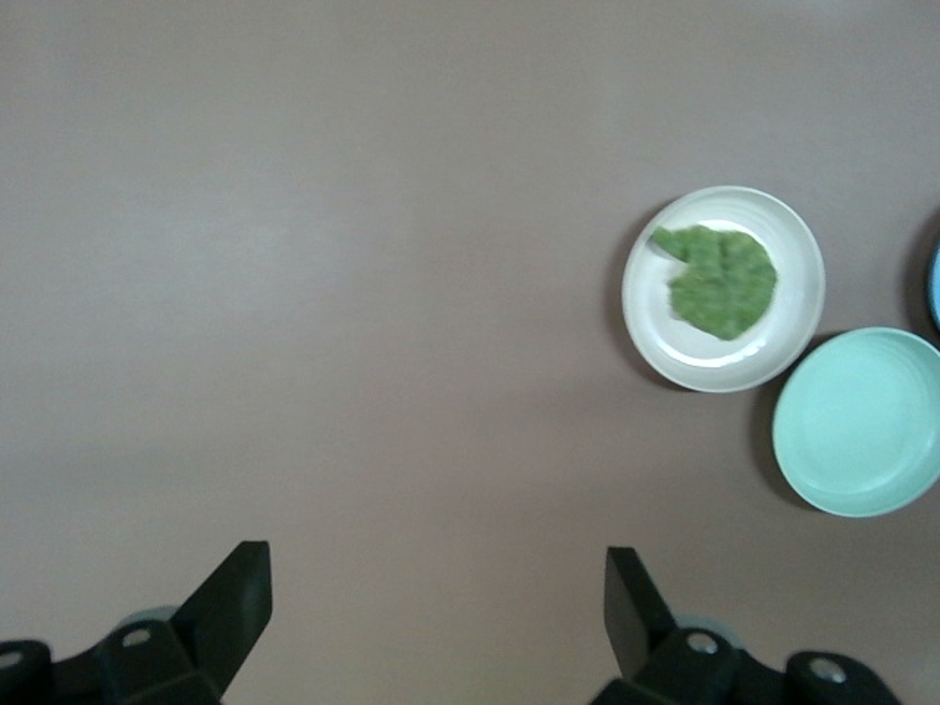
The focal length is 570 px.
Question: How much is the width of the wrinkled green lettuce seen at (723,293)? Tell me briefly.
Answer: To fit around the wrinkled green lettuce seen at (723,293), the fingers should spread 10.4 centimeters.

